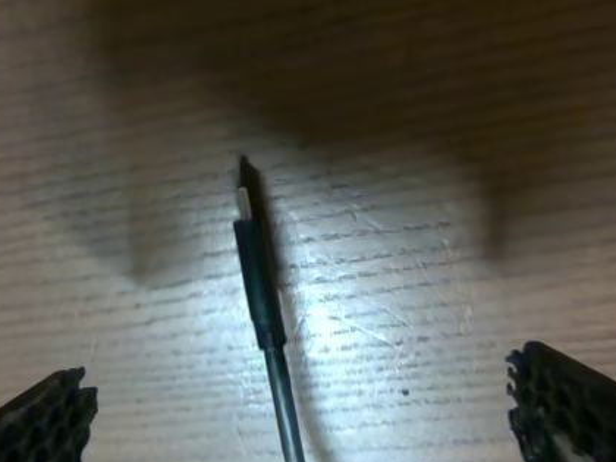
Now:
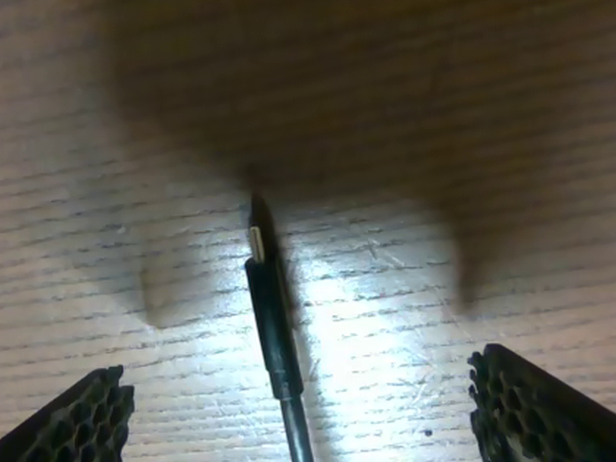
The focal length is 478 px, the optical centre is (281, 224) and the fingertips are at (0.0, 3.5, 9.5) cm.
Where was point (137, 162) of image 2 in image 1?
[133, 127]
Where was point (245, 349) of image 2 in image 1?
[233, 310]
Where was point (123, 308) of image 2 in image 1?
[118, 270]
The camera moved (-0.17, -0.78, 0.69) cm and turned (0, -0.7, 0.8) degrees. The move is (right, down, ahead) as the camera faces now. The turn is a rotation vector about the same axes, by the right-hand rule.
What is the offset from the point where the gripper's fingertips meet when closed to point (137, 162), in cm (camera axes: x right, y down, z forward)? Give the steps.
Same point in image 1: (133, 127)
Lens distortion: small
Without the rotation = (133, 127) rotated by (0, 0.7, -0.8) degrees = (138, 129)
Parallax in y = 129 - 162 = -33 px
Pixels from centre = 129 - 224 = -95 px
Depth = (focal length · move down - pixels from centre · move ahead) / parallax = (478 · (-0.78) - (-95) · 0.69) / (-33) = (-372.84 - (-65.55)) / (-33) = -307.29 / (-33) = 9.3 cm
Right of the camera = (x - centre x) · depth / focal length = (137 - 281) · 9.3 / 478 = -2.8 cm
Down from the camera = (y - centre y) · depth / focal length = (162 - 224) · 9.3 / 478 = -1.2 cm
From the fingertips = (right, down, depth) - fingertips = (-2.8, -1.2, 9.3) - (0.0, 3.5, 9.5) = (-2.8, -4.7, -0.2) cm
Between the fingers? no
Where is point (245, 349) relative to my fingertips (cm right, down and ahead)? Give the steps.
Same point in image 1: (233, 310)
Lens distortion: small
Without the rotation = (233, 310) rotated by (0, 0.7, -0.8) degrees = (240, 311)
Parallax in y = 311 - 349 = -38 px
Pixels from centre = 311 - 224 = 87 px
Depth = (focal length · move down - pixels from centre · move ahead) / parallax = (478 · (-0.78) - 87 · 0.69) / (-38) = (-372.84 - 60.03) / (-38) = -432.87 / (-38) = 11.4 cm
Right of the camera = (x - centre x) · depth / focal length = (245 - 281) · 11.4 / 478 = -0.9 cm
Down from the camera = (y - centre y) · depth / focal length = (349 - 224) · 11.4 / 478 = 3.0 cm
From the fingertips = (right, down, depth) - fingertips = (-0.9, 3.0, 11.4) - (0.0, 3.5, 9.5) = (-0.9, -0.5, 1.9) cm
Between the fingers? no
